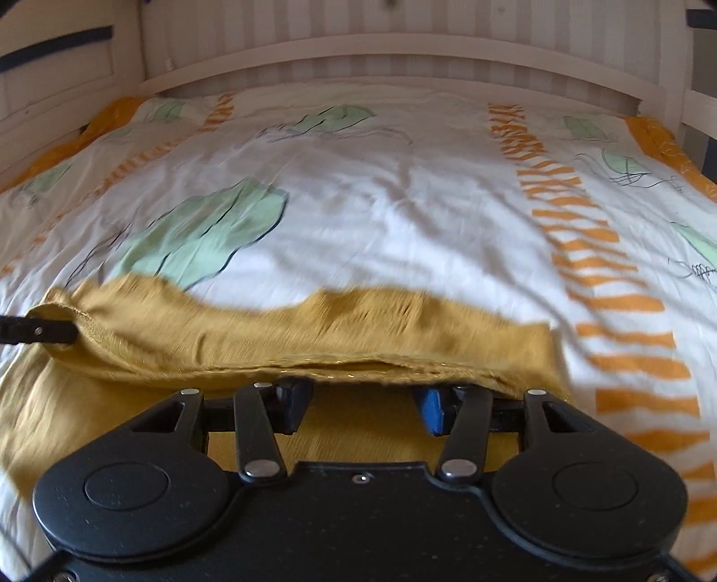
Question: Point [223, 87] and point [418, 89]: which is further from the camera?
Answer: point [223, 87]

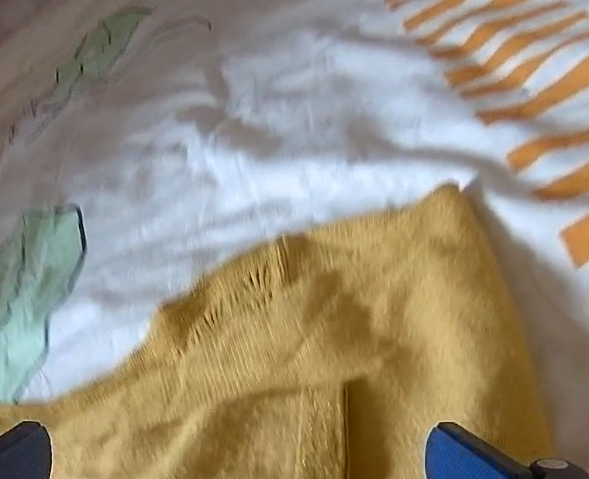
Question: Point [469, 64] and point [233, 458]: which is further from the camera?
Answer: point [469, 64]

